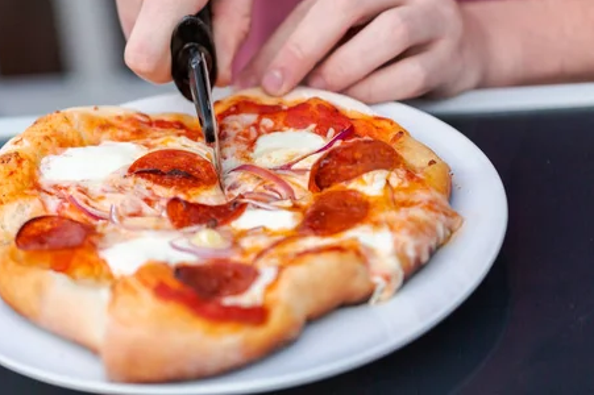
The pepperoni slice @ (352, 162) is at a depth of 77.4 centimeters.
Looking through the camera, the pizza @ (206, 231) is about 72.2 centimeters away.
A ruler laid along the pepperoni slice @ (352, 162) would read about 4.2 centimeters.
From the lens, the pizza cutter @ (198, 73) is about 83.0 centimeters away.
Measured point to point, the pepperoni slice @ (352, 162) and the pizza @ (206, 231) are 9.1 centimeters apart.
